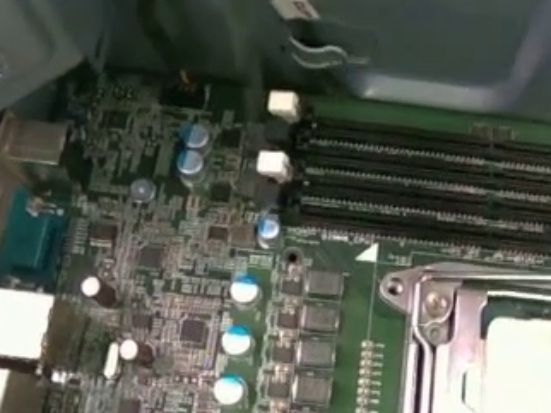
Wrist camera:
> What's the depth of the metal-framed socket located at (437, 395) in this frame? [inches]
From where the picture was taken, the metal-framed socket located at (437, 395) is about 7.5 inches away.
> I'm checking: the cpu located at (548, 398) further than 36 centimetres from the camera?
nope
